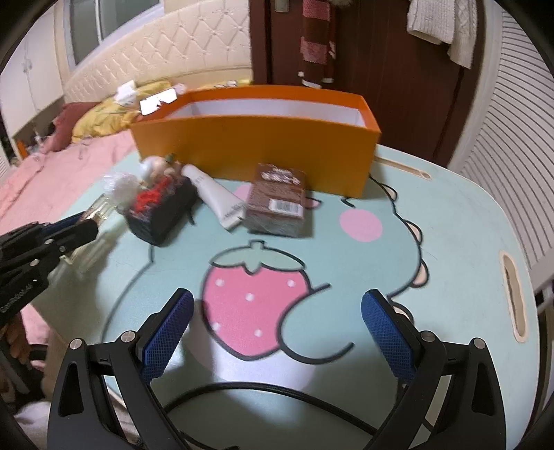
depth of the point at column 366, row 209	17 cm.
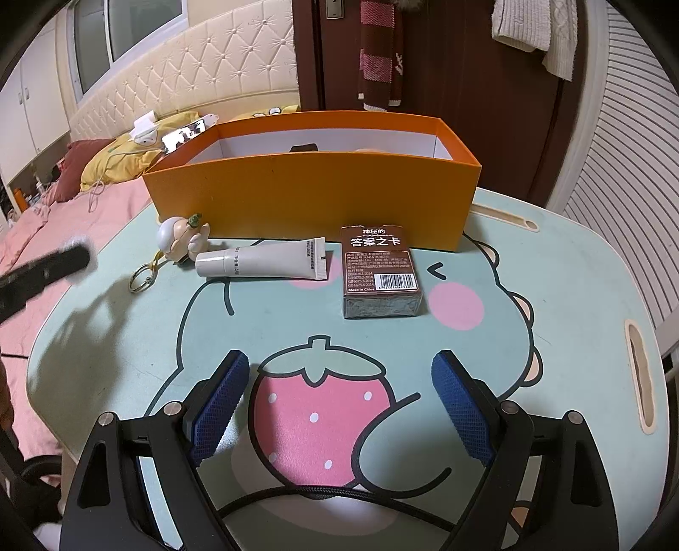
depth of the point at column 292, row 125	22 cm.
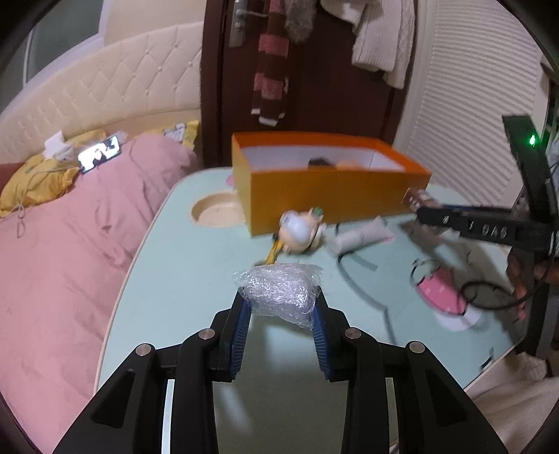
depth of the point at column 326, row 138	27 cm.
